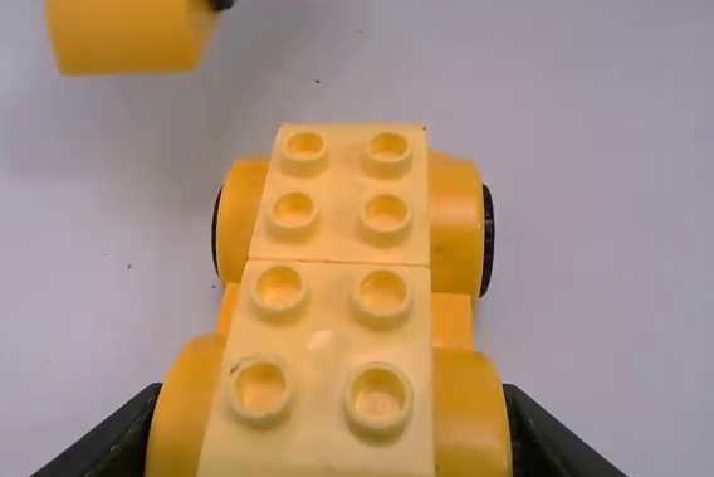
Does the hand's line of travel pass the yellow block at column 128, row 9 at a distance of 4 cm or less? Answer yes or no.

no

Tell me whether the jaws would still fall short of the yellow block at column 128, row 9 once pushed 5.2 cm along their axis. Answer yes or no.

no

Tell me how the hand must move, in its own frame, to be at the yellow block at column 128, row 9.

4.0 cm left, 7.0 cm up, 4.1 cm forward

